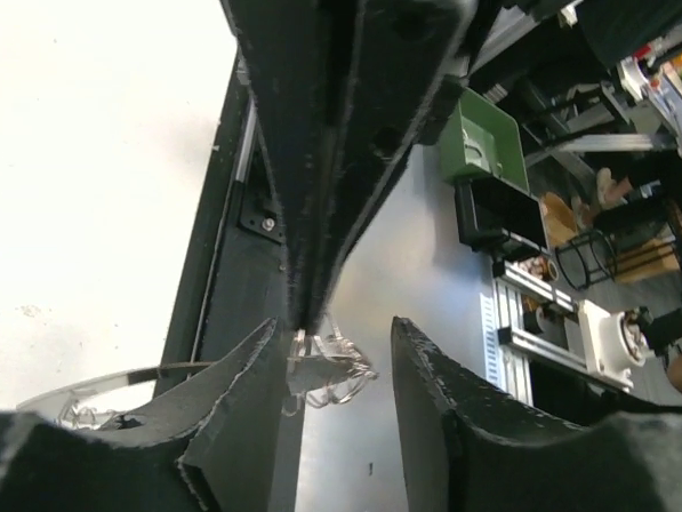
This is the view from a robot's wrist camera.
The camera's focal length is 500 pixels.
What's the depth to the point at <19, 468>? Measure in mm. 32 millimeters
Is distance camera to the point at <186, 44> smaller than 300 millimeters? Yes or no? no
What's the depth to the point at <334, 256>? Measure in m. 0.156 meters
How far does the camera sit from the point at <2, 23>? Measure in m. 0.479 meters
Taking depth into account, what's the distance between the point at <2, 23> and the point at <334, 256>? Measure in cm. 50.8 centimeters
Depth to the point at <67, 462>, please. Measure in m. 0.038 meters
